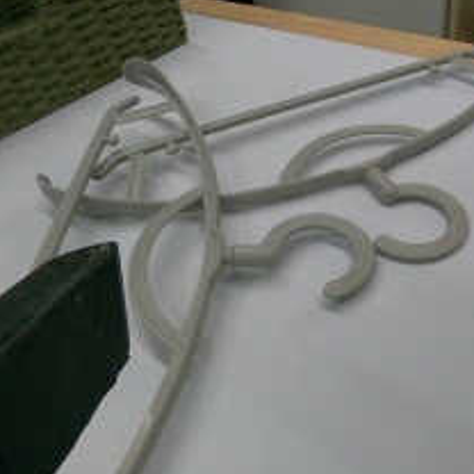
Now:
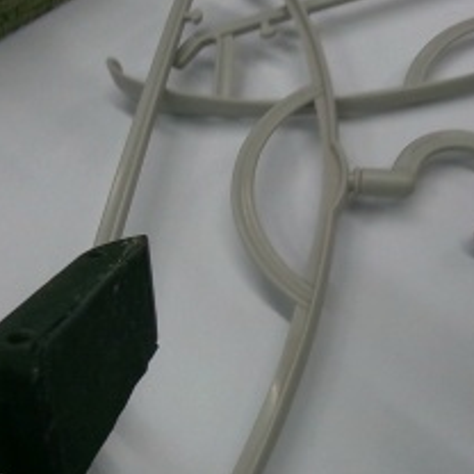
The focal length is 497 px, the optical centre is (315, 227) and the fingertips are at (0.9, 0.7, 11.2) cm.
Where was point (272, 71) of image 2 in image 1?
[177, 179]
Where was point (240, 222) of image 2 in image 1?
[133, 293]
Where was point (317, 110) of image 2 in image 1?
[204, 203]
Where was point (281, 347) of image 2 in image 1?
[157, 386]
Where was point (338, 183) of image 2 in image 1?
[215, 257]
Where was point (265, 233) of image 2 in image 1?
[154, 300]
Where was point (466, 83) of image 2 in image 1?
[326, 179]
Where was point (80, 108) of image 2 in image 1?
[11, 215]
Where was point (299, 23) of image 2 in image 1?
[196, 141]
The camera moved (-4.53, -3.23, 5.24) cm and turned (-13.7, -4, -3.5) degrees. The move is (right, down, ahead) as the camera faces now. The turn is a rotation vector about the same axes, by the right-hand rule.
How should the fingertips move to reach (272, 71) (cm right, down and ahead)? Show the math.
Match in image 1: (177, 179)
Lens distortion: small
Without the rotation = (177, 179) rotated by (13.7, 4, 3.5) degrees = (214, 48)
Parallax in x = 214 - 272 = -58 px
Pixels from centre = 214 - 315 = -101 px
Depth = (focal length * move right - pixels from centre * move ahead) / parallax = (497 * (-4.53) - (-101) * 5.24) / (-58) = (-2251.41 - (-529.24)) / (-58) = -1722.17 / (-58) = 29.7 cm
Right of the camera = (x - centre x) * depth / focal length = (272 - 315) * 29.7 / 497 = -2.6 cm
Down from the camera = (y - centre y) * depth / focal length = (71 - 227) * 29.7 / 497 = -9.3 cm
From the fingertips = (right, down, depth) - fingertips = (-2.6, -9.3, 29.7) - (0.9, 0.7, 11.2) = (-3.5, -10.0, 18.5) cm
Would closing now pinch that exact spot? no
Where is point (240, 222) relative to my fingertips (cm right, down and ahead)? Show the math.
Match in image 1: (133, 293)
Lens distortion: small
Without the rotation = (133, 293) rotated by (13.7, 4, 3.5) degrees = (172, 163)
Parallax in x = 172 - 240 = -68 px
Pixels from centre = 172 - 315 = -143 px
Depth = (focal length * move right - pixels from centre * move ahead) / parallax = (497 * (-4.53) - (-143) * 5.24) / (-68) = (-2251.41 - (-749.32)) / (-68) = -1502.09 / (-68) = 22.1 cm
Right of the camera = (x - centre x) * depth / focal length = (240 - 315) * 22.1 / 497 = -3.3 cm
Down from the camera = (y - centre y) * depth / focal length = (222 - 227) * 22.1 / 497 = -0.2 cm
From the fingertips = (right, down, depth) - fingertips = (-3.3, -0.2, 22.1) - (0.9, 0.7, 11.2) = (-4.2, -0.9, 10.9) cm
Would closing now pinch that exact spot? no
